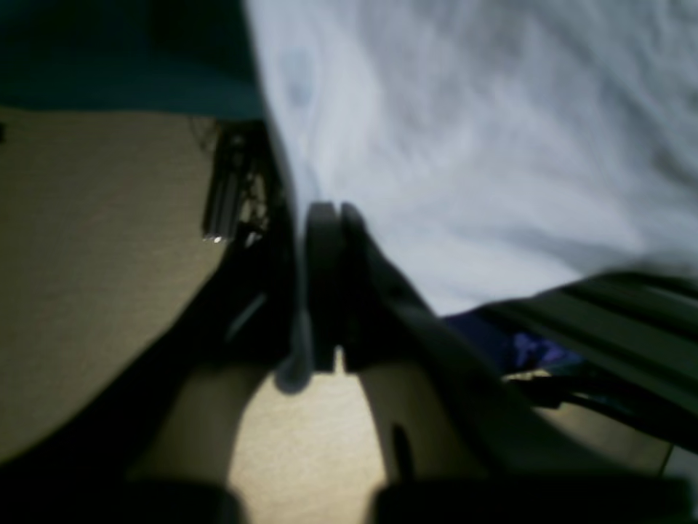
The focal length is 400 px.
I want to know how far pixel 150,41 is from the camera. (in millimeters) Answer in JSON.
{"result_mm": 107}
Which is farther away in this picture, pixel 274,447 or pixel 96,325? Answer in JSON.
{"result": "pixel 274,447"}
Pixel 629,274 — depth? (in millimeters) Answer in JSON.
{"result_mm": 263}
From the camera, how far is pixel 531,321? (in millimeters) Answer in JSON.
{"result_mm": 313}
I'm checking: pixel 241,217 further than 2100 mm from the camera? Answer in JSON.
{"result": false}
